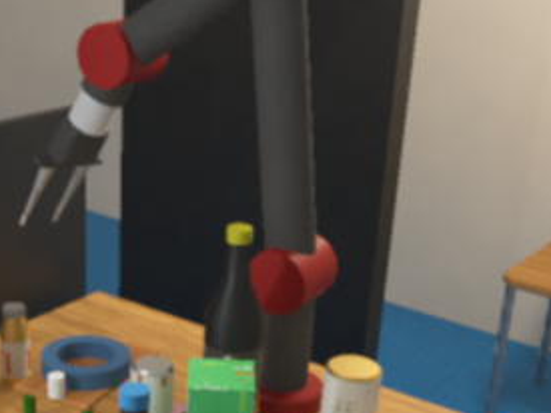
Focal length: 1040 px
1. If I'm looking through this camera, how far away is the can seen at 353,395 in meters?
1.33m.
2. The spot at 37,341 and the spot at 293,269: which of them is farther from the lens?
The spot at 37,341.
3. Am I right that the spot at 139,373 is closer to the camera than the spot at 319,345, or not? (Y/N)
Y.
4. Between the spot at 271,245 and the can seen at 353,395, how far is it in meters?
0.22m.
5. Distance, the spot at 293,269 to the spot at 139,373 in meters?
0.25m.
6. Where along the depth axis is the spot at 271,245, counting from the camera in meters?
1.38m.
